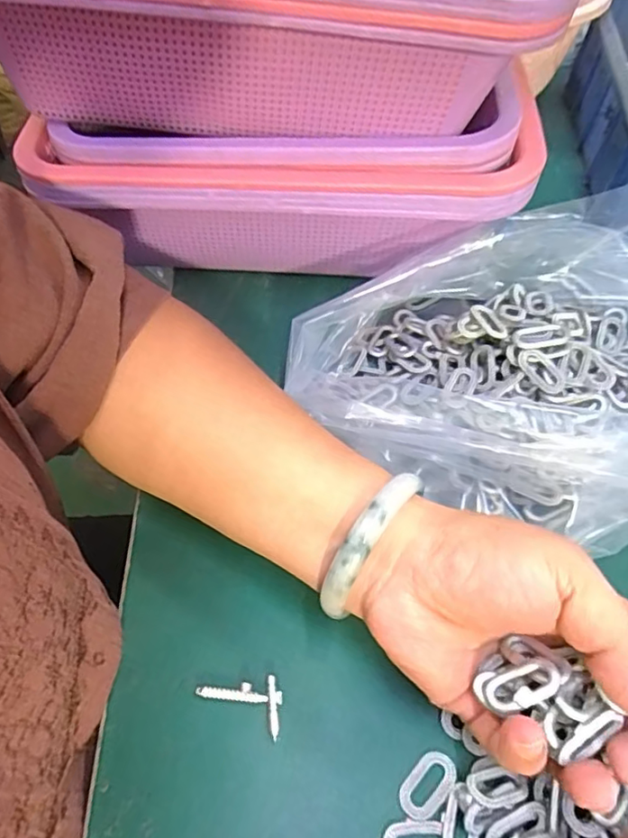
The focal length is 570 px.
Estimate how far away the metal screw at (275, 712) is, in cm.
24.7
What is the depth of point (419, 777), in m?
0.227
